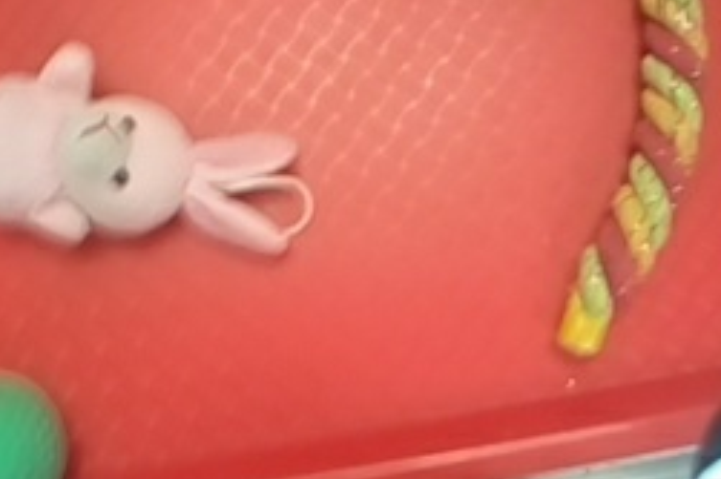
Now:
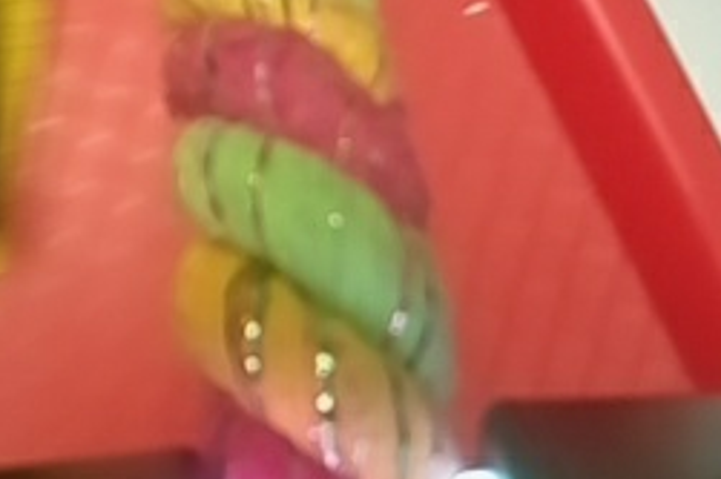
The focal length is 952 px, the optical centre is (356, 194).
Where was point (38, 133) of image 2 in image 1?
out of view
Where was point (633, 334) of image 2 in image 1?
out of view
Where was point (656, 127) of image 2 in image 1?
out of view
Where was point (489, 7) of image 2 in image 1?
out of view
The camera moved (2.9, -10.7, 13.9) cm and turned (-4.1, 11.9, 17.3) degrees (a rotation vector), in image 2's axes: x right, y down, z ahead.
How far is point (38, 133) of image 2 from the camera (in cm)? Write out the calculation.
Same point in image 1: out of view, so can't triangulate
Estimated depth ≈ 15.1 cm
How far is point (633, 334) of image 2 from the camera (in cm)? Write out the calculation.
Same point in image 1: out of view, so can't triangulate
Estimated depth ≈ 16.7 cm
